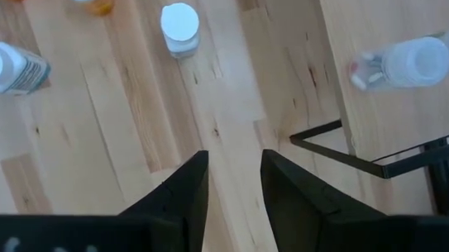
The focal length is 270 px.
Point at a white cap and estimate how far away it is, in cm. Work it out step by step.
Location: (179, 18)
Opposite edges: (160, 21), (198, 21)
Apparent span = 198 - 160 = 38 px
Physical span: about 3.8 cm
Depth = focal length * physical span / apparent span = 270 * 3.8 / 38 = 27.0 cm
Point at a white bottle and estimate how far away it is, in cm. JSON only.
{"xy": [0, 66], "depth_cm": 25.7}
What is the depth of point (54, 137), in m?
0.347
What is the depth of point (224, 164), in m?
0.375
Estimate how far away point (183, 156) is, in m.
0.368
